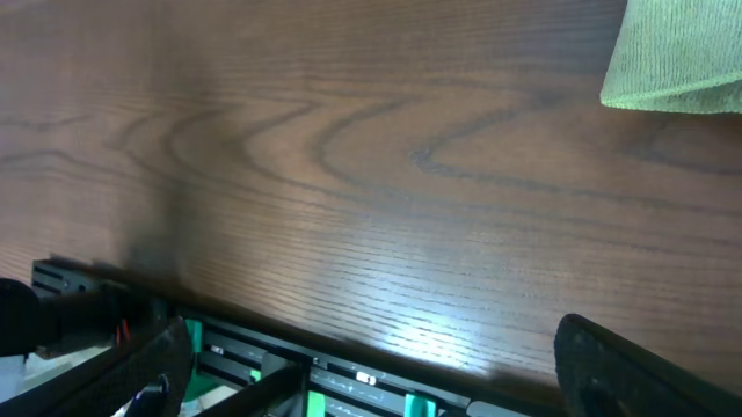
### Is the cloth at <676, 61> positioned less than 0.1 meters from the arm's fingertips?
nope

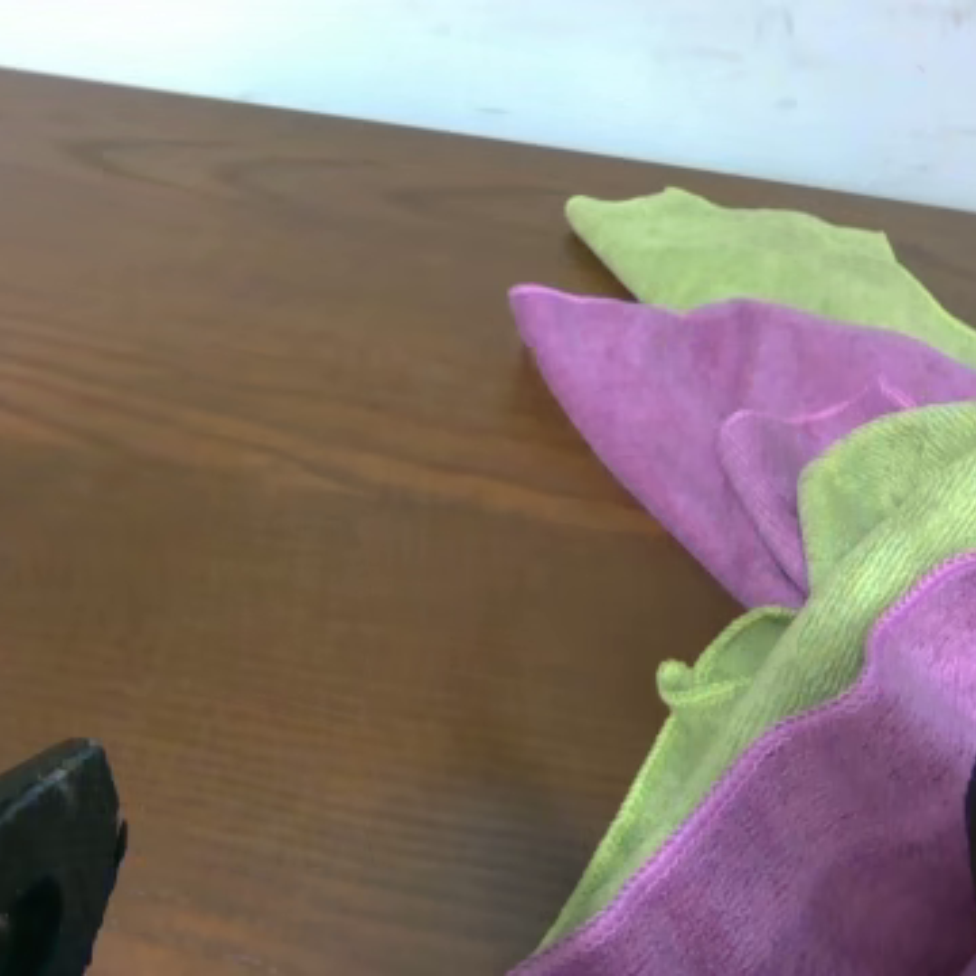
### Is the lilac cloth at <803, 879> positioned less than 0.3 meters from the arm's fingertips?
yep

